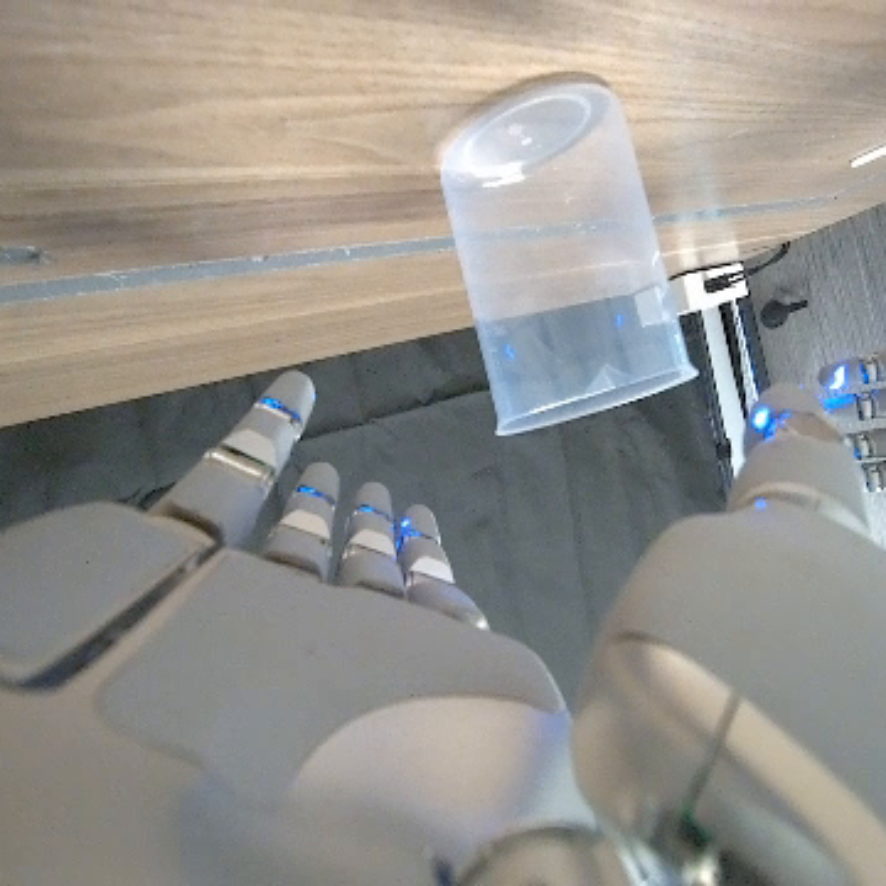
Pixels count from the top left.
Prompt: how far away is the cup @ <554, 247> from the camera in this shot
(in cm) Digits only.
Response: 17.7

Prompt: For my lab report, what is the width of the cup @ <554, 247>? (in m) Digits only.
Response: 0.066

